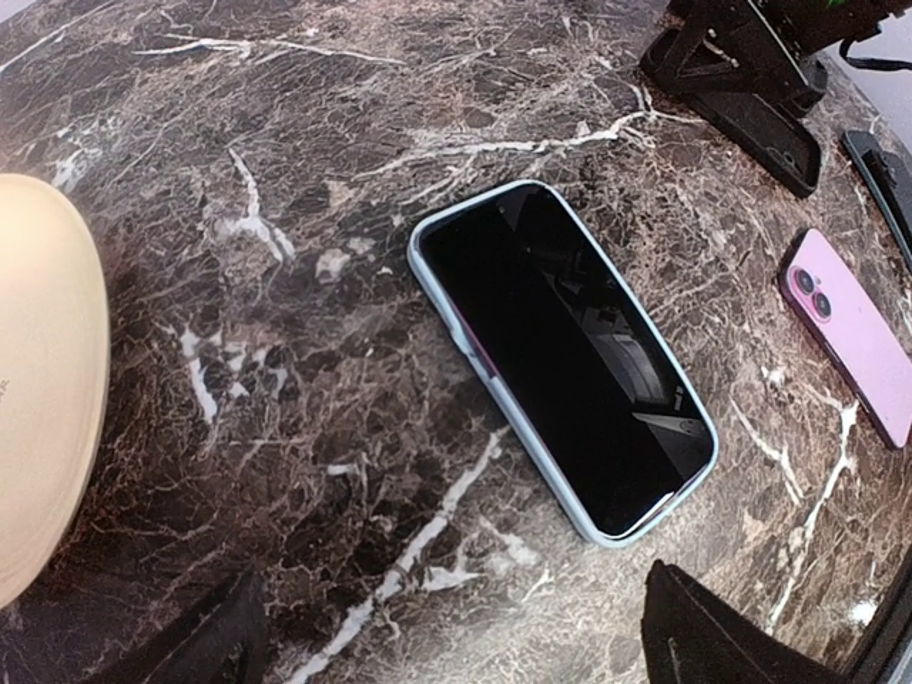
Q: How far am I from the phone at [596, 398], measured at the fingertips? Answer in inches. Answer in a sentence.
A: Distance from the claw tips to the phone at [596, 398] is estimated at 4.4 in.
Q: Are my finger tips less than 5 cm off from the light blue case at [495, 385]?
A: no
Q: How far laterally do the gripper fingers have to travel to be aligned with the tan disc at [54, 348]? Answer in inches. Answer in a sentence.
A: The lateral move that lines the hand up with the tan disc at [54, 348] is 6.5 in left.
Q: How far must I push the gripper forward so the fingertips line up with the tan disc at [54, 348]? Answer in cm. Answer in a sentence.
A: The tan disc at [54, 348] lies ahead of the gripper tips, along the gripper axis, by 8.2 cm.
